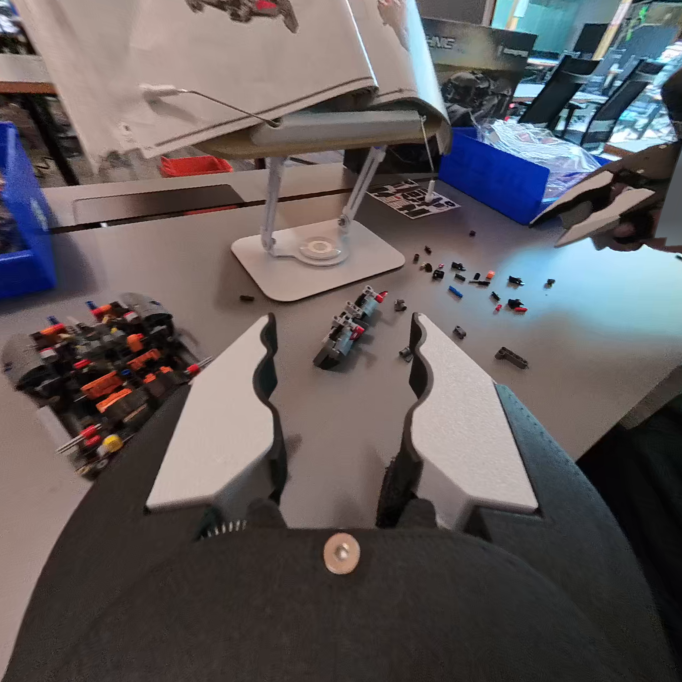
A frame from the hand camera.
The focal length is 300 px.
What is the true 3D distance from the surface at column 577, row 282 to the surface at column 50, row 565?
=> 60.0cm
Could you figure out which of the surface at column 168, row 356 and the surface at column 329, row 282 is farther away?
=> The surface at column 329, row 282
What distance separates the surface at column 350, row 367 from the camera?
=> 30.7cm
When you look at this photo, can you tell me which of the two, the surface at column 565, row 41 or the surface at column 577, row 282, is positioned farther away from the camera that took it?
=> The surface at column 565, row 41
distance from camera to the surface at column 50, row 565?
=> 5.1cm
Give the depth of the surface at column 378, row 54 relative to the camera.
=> 30.0cm
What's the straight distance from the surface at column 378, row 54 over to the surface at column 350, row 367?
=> 31.1cm
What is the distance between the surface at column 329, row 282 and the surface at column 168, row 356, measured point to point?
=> 21.2cm
